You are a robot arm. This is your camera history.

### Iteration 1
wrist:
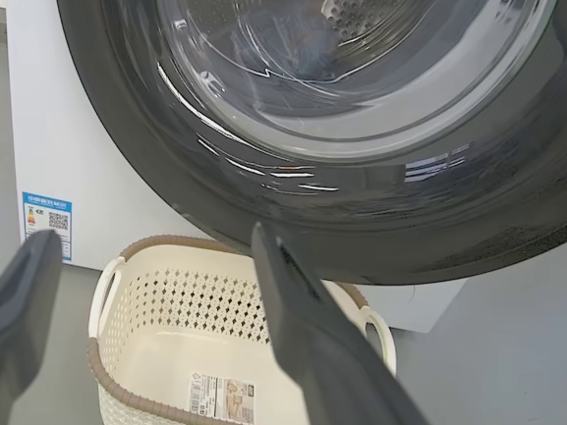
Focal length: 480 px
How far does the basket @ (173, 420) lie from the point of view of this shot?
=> 39.7 cm.

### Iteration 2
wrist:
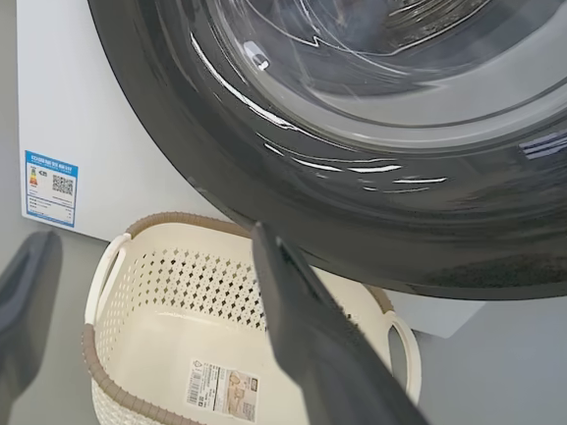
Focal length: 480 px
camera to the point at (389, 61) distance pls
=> 43.2 cm.
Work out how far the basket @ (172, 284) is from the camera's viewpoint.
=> 55.2 cm.

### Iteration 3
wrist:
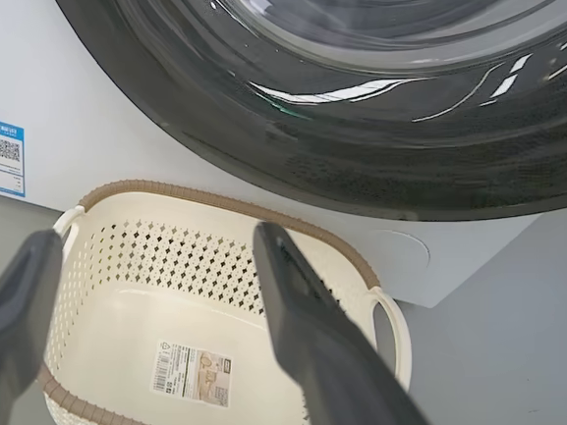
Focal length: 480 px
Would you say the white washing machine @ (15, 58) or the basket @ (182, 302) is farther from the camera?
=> The basket.

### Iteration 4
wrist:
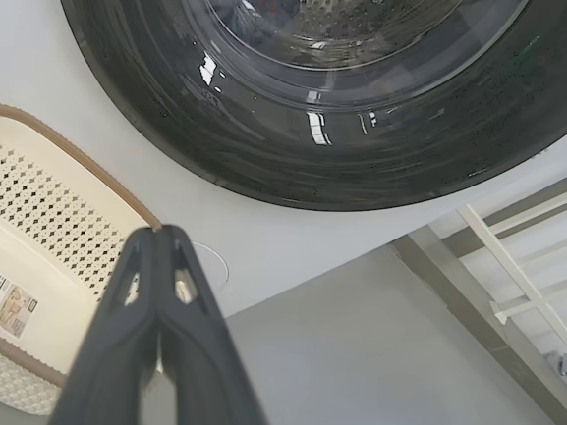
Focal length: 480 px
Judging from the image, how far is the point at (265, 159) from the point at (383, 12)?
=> 15.9 cm.
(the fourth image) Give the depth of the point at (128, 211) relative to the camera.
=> 50.8 cm.
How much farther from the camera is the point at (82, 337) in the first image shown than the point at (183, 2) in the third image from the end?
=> 20.5 cm.
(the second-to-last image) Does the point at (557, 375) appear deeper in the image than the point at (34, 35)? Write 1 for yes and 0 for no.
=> 1
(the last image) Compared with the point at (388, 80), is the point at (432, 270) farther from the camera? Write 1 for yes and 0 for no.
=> 1
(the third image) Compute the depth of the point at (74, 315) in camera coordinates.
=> 44.4 cm.
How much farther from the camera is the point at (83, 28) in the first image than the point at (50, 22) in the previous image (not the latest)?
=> 6.0 cm.
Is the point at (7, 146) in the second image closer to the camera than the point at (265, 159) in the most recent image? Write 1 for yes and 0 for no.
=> 0
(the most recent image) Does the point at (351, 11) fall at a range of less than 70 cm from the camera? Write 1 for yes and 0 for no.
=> 1
